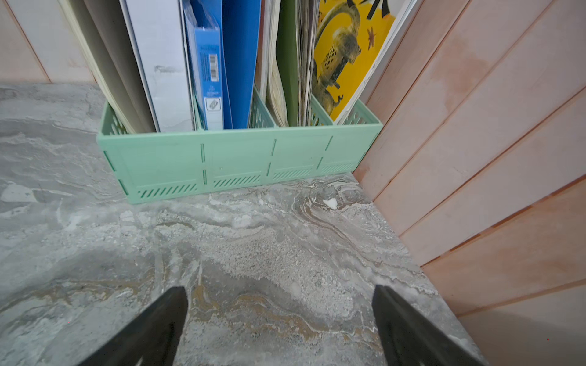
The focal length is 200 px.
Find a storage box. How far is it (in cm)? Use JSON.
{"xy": [171, 164], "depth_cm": 21.3}
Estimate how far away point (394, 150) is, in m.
0.332
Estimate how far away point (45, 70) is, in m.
0.337
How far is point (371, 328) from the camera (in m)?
0.209
